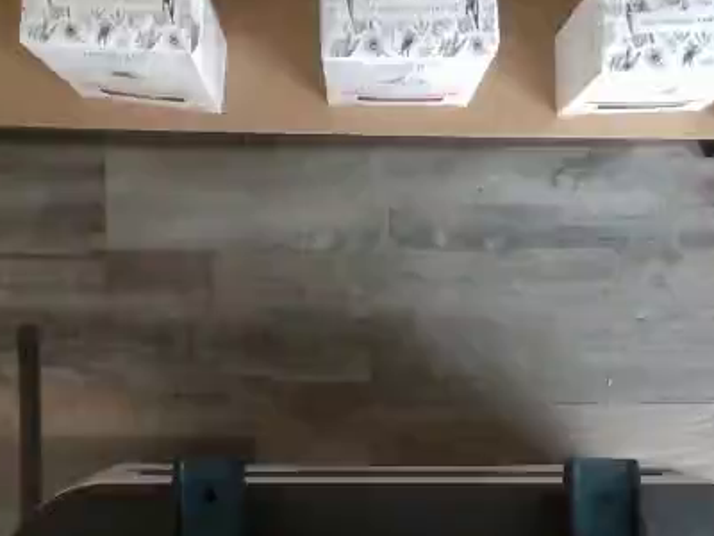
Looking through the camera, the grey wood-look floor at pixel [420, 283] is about 101 cm away.
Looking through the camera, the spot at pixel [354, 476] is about 68 cm away.
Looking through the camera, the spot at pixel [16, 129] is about 102 cm away.
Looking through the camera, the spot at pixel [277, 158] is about 102 cm away.
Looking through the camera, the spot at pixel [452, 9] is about 76 cm away.
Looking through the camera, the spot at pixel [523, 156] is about 102 cm away.
